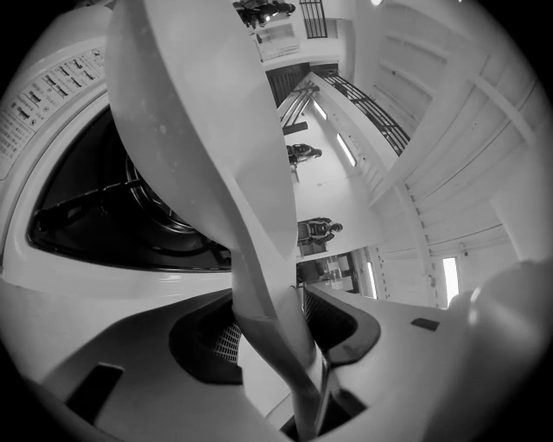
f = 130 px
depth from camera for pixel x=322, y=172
3.38 m
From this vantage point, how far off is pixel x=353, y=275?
4.69 m
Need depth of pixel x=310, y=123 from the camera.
3.75 m
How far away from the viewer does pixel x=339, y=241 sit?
2.97 m
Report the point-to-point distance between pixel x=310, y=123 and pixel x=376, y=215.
3.58 m
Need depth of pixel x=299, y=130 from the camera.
2.62 m
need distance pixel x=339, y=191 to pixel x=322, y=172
0.72 m
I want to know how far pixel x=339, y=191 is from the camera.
3.18 m
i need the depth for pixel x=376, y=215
2.84 m
